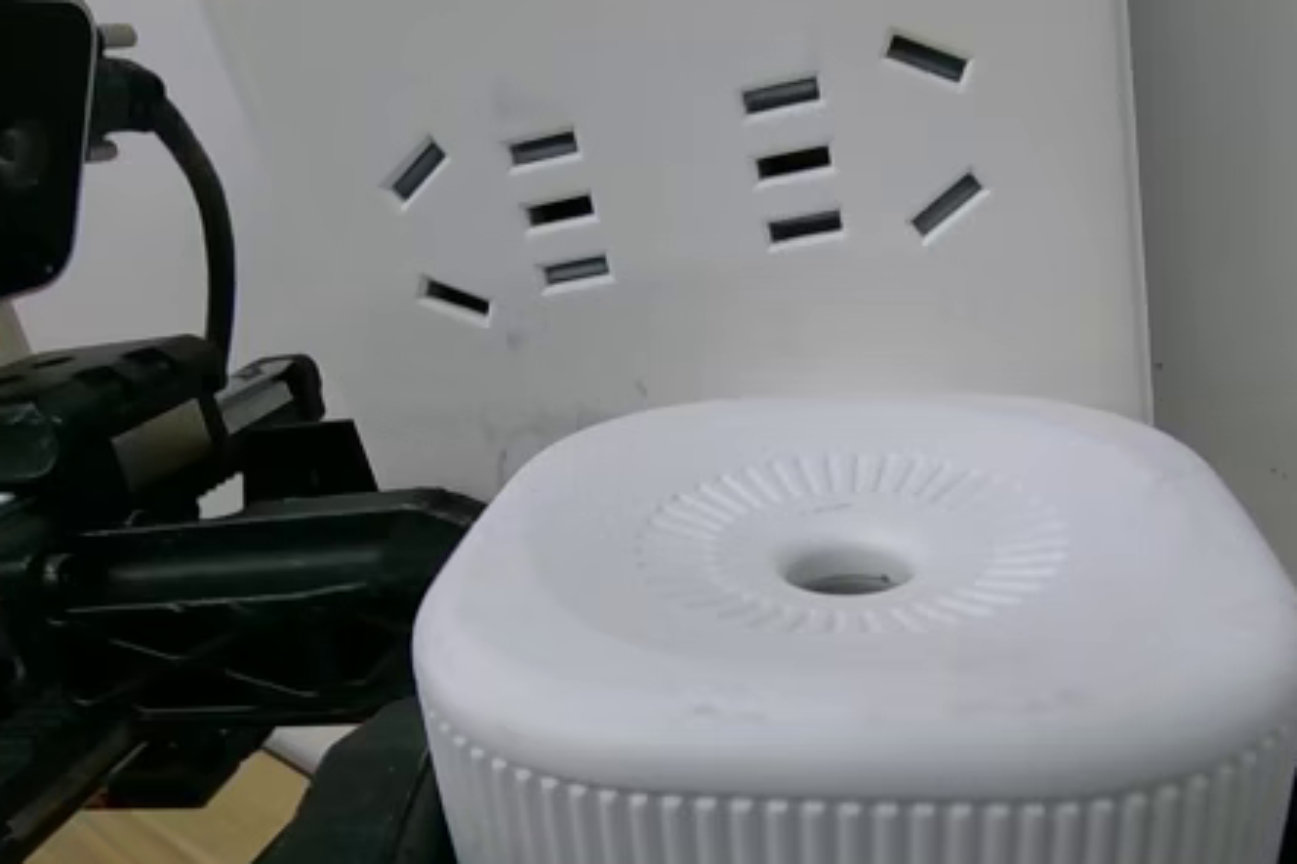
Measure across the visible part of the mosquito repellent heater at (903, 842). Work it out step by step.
Real size: about 4.9 cm
Endpoints: (452, 842), (1280, 842)
Apparent size = 1280 - 452 = 828 px
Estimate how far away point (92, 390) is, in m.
0.140
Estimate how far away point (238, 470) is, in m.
0.169
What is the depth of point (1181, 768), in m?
0.059
